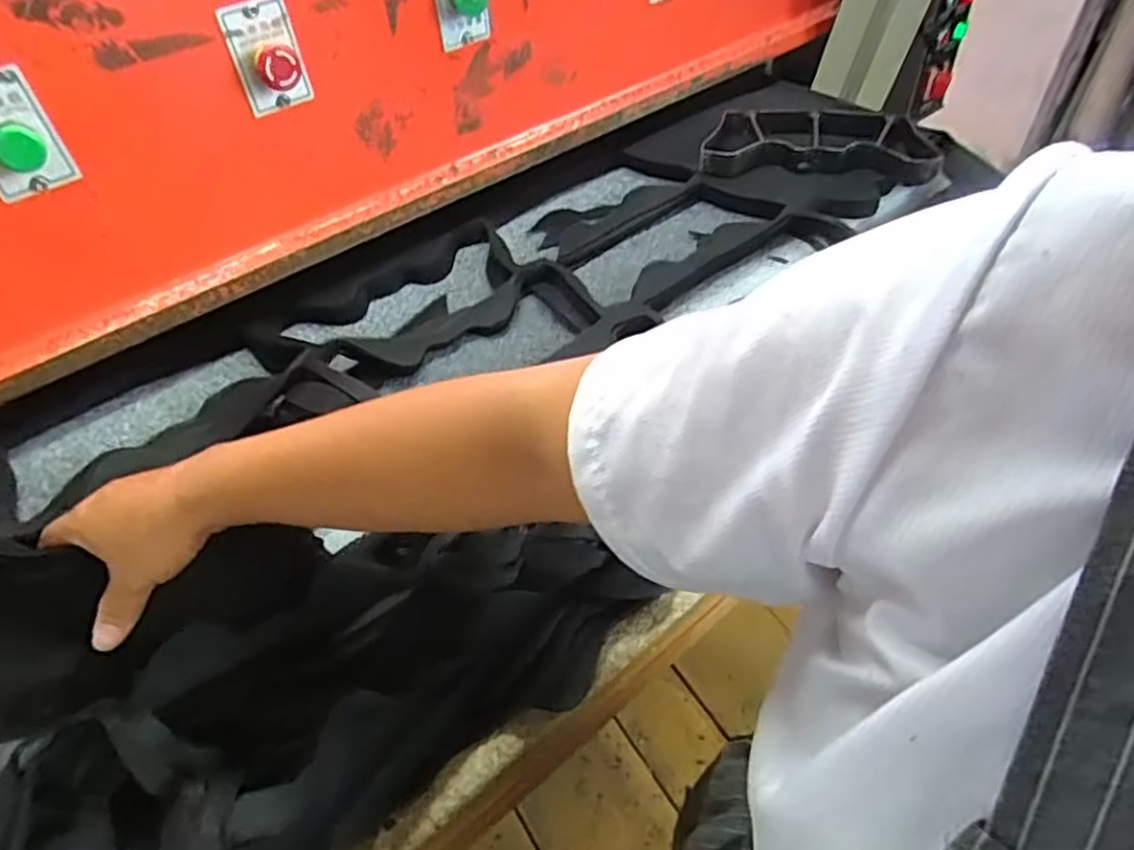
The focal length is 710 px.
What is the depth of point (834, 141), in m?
0.904
